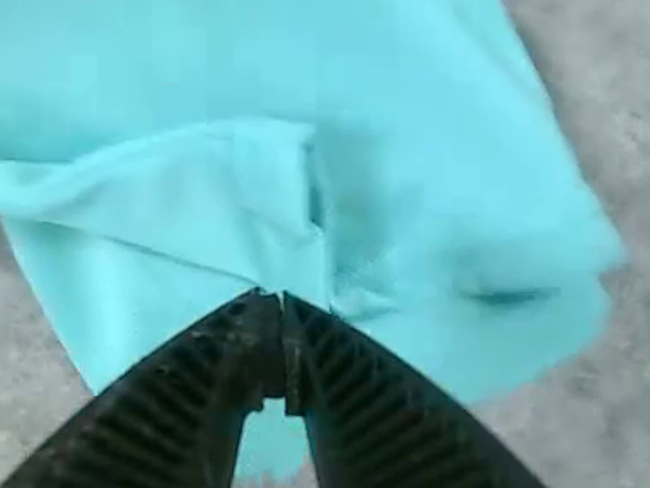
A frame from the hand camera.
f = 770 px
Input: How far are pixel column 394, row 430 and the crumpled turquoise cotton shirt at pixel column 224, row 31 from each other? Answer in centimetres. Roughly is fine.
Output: Somewhere around 11 centimetres.
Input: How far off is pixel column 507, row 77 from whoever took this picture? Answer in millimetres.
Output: Estimated at 193 millimetres.
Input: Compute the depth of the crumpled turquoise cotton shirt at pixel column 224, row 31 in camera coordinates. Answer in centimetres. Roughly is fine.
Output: 18 centimetres or so.
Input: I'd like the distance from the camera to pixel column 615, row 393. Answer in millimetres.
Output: That's 241 millimetres.
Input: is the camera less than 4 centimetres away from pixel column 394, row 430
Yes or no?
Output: no
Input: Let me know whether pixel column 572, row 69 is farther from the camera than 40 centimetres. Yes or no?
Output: no
